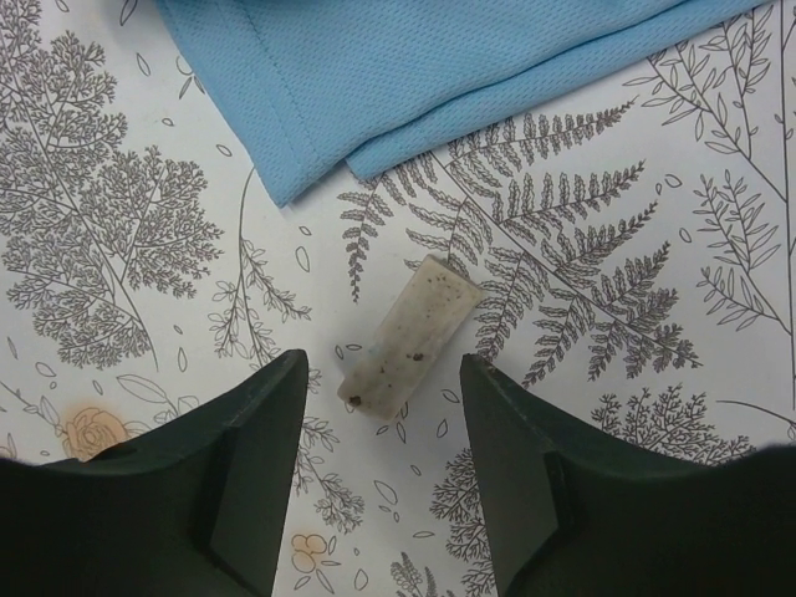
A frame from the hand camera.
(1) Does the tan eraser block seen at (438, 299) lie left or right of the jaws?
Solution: Right.
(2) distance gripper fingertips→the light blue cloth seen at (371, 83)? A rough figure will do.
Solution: 3 inches.
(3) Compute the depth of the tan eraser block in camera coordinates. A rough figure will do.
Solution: 6 inches.
